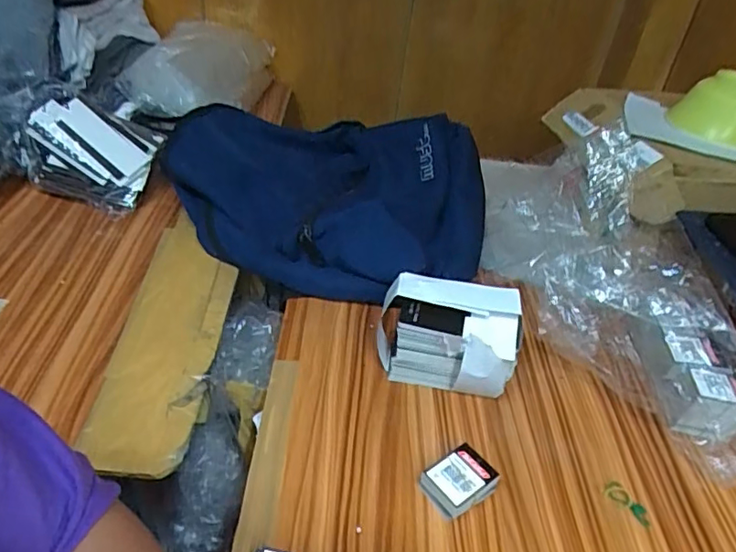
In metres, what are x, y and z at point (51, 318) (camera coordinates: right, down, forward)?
(-0.335, 0.045, 0.571)

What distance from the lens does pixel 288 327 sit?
1.965 feet

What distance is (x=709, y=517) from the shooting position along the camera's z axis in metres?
0.47

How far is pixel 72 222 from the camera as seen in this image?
0.72m

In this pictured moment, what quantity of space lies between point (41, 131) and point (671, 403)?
2.567 ft

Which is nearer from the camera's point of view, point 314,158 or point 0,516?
point 0,516

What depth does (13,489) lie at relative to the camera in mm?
260

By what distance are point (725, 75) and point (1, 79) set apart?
0.94 m

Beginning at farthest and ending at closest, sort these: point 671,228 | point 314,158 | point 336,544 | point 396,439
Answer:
point 314,158, point 671,228, point 396,439, point 336,544

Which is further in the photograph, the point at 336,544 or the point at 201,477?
the point at 201,477

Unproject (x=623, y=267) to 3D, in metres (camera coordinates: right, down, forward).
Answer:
(0.274, -0.009, 0.614)

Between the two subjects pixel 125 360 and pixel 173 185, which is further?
pixel 173 185

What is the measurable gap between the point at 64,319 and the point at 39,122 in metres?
0.29

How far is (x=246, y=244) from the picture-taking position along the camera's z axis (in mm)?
638

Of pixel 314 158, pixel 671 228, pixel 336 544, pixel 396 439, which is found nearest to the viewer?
pixel 336 544

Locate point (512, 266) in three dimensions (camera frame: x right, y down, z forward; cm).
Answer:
(17.1, -1.1, 67.1)

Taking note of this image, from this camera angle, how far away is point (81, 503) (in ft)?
1.00

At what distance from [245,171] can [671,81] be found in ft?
2.76

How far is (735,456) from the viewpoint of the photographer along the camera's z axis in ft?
1.68

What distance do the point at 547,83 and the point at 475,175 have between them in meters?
0.64

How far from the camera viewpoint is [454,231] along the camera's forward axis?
0.69 metres

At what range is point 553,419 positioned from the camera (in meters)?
0.54

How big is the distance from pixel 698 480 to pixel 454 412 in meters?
0.21
